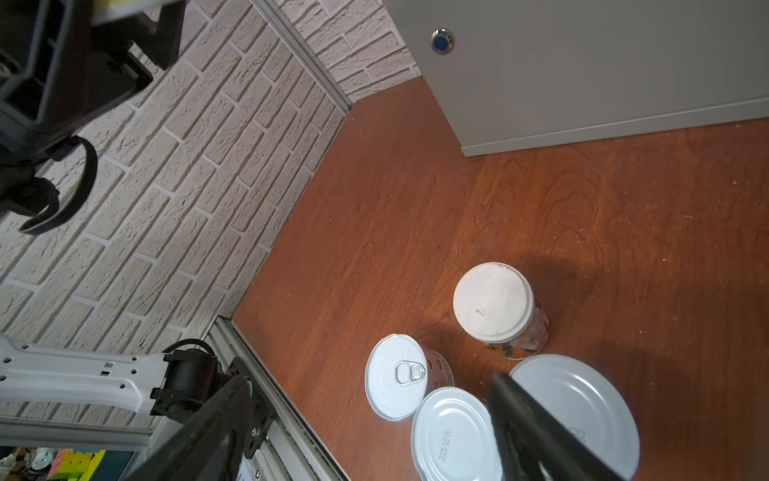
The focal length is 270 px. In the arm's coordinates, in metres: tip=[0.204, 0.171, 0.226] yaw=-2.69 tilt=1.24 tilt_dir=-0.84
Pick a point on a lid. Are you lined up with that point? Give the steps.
Lid: at (564, 385)
Spot straight below the gripper: (527, 432)
Offset right in the image ≈ 0.045 m
Offset up in the image ≈ 0.020 m
Image right, in the arm's axes = (cos(yaw), sin(yaw)) = (cos(-2.69), sin(-2.69)) = (-0.900, -0.436)
Image up, in the arm's axes = (-sin(yaw), cos(yaw)) = (0.436, -0.900)
Move = offset right × image right + offset up × image up = 0.045 × (-0.900, -0.436) + 0.020 × (0.436, -0.900) = (-0.032, -0.038) m
Goal = tip + move = (0.204, 0.171) + (-0.032, -0.038) = (0.172, 0.133) m
Length of the move = √((-0.032)² + (-0.038)²) = 0.050 m
Lined up (within 0.02 m)? 0.050 ≥ 0.02, so no
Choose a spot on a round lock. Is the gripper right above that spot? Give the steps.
Round lock: at (441, 41)
Spot straight below the gripper: (527, 432)
Offset right in the image ≈ 0.065 m (as if seen from straight overhead; perspective puts the point's pixel left of the landing spot)
Offset up in the image ≈ 0.321 m
Image right, in the arm's axes = (cos(yaw), sin(yaw)) = (cos(-2.69), sin(-2.69)) = (-0.900, -0.436)
Image up, in the arm's axes = (-sin(yaw), cos(yaw)) = (0.436, -0.900)
Move = offset right × image right + offset up × image up = 0.065 × (-0.900, -0.436) + 0.321 × (0.436, -0.900) = (0.081, -0.317) m
Goal = tip + move = (0.204, 0.171) + (0.081, -0.317) = (0.285, -0.146) m
Length of the move = √(0.081² + (-0.317)²) = 0.327 m
Lined up (within 0.02 m)? 0.327 ≥ 0.02, so no
